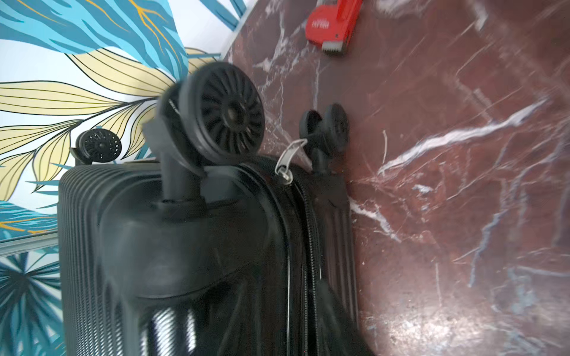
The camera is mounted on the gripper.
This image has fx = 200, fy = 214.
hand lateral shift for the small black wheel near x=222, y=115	left 32 mm
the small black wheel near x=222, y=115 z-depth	107 mm
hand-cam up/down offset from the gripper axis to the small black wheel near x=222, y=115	up 67 mm
